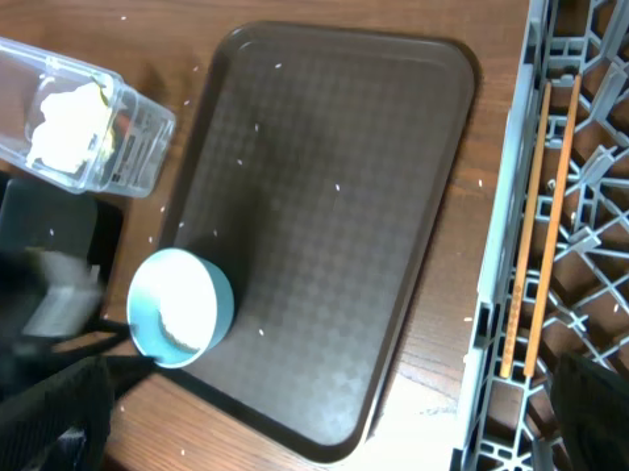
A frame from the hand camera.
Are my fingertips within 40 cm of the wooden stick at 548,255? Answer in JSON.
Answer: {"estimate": true}
